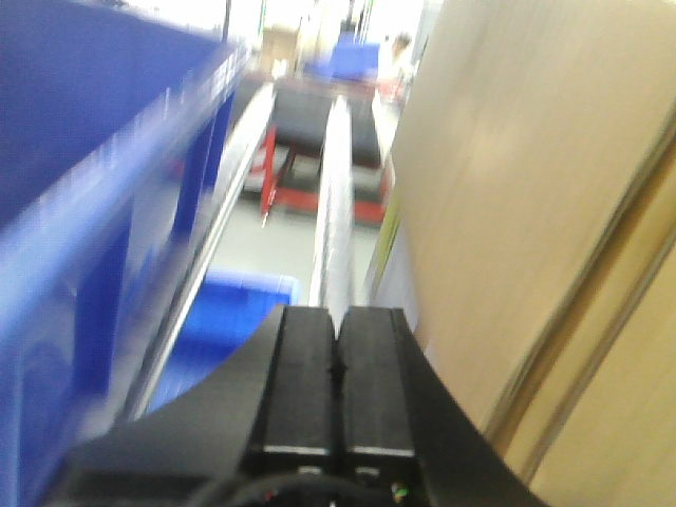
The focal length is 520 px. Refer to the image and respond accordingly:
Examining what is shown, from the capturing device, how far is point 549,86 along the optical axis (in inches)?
8.32

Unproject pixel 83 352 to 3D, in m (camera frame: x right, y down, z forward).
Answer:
(-0.122, 0.062, 0.266)

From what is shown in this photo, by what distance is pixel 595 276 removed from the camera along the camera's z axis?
178mm

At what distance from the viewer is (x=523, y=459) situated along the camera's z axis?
20.3 cm

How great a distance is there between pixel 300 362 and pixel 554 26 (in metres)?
0.193

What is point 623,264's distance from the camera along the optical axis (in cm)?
17.1

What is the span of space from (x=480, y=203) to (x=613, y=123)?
0.088 metres

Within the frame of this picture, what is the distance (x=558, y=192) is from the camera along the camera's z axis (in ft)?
0.635

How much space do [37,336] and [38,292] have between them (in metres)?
0.041

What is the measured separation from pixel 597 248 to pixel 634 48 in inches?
2.56

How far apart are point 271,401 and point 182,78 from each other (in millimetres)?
480

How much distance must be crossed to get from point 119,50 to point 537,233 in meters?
0.445

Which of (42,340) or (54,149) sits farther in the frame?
(54,149)

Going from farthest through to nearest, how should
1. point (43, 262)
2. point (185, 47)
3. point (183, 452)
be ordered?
1. point (185, 47)
2. point (43, 262)
3. point (183, 452)

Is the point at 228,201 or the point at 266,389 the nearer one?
the point at 266,389

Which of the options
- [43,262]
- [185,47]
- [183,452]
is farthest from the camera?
[185,47]

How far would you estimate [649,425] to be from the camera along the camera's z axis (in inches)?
6.27

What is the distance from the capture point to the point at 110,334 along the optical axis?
27.6 cm

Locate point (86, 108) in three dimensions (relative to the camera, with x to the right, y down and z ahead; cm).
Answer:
(-23.8, -12.1, 52.4)

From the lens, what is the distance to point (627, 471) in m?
0.164

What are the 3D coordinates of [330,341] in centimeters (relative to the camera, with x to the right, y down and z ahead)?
(0.1, 2.2, 10.3)

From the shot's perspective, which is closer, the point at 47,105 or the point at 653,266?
the point at 653,266

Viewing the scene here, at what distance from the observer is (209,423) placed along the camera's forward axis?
0.072 metres
